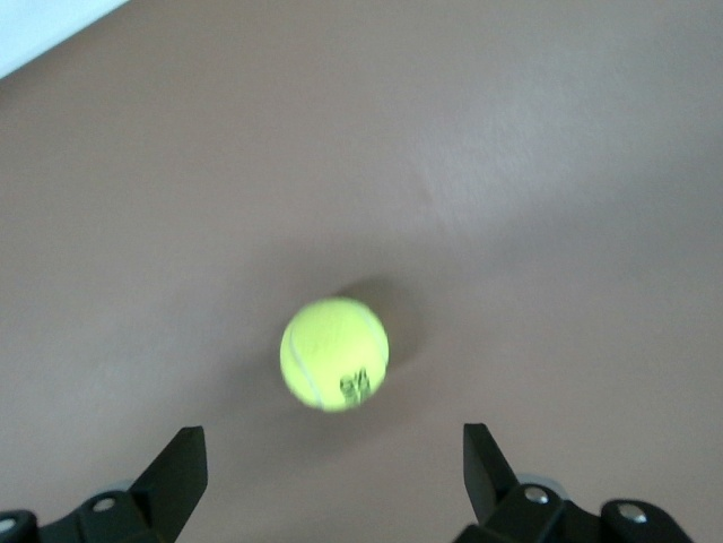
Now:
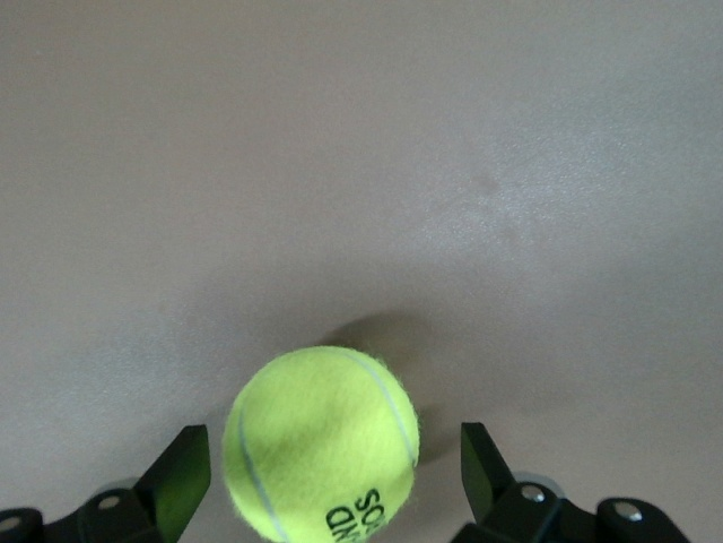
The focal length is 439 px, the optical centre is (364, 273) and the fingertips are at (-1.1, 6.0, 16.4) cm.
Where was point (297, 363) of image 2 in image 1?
[319, 310]
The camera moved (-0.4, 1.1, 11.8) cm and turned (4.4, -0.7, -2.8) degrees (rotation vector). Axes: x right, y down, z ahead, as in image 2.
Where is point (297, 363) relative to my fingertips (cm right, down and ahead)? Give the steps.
Same point in image 1: (319, 310)
Lens distortion: small
Without the rotation = (319, 310) rotated by (-4.4, 0.7, 2.8) degrees = (321, 342)
Shift in x = 321 - 297 = 24 px
Pixels from centre = 321 - 364 = -43 px
Depth = (focal length * move right - pixels from centre * move ahead) / shift = (439 * (-0.4) - (-43) * 11.8) / 24 = (-175.6 - (-507.4)) / 24 = 331.8 / 24 = 13.8 cm
Right of the camera = (x - centre x) * depth / focal length = (297 - 364) * 13.8 / 439 = -2.1 cm
Down from the camera = (y - centre y) * depth / focal length = (363 - 273) * 13.8 / 439 = 2.8 cm
Offset = (right, down, depth) - fingertips = (-2.1, 2.8, 13.8) - (-1.1, 6.0, 16.4) = (-1.0, -3.2, -2.6) cm
Would the fingertips close on that exact spot? no
